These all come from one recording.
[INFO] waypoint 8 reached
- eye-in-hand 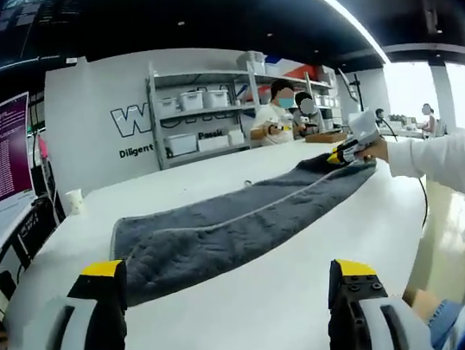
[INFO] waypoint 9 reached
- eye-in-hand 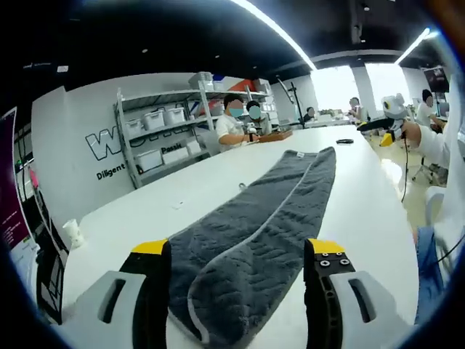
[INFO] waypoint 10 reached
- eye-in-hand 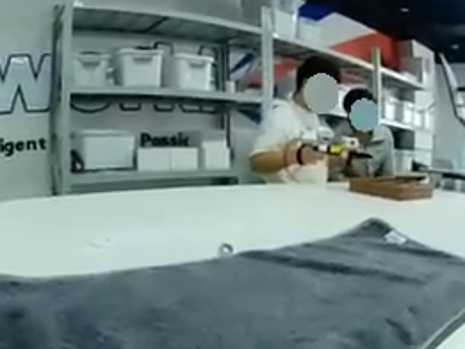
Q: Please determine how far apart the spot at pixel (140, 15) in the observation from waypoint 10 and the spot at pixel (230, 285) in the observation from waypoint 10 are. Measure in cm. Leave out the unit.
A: 241.6
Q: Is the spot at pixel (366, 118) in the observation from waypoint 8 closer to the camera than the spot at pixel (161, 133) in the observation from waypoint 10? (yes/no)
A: yes
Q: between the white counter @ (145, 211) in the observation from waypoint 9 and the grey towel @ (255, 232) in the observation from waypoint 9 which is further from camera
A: white counter
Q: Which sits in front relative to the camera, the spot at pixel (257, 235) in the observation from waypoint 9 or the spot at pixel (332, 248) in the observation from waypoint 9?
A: spot at pixel (332, 248) in the observation from waypoint 9
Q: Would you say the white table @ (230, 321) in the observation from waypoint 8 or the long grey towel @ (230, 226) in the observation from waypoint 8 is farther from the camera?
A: long grey towel
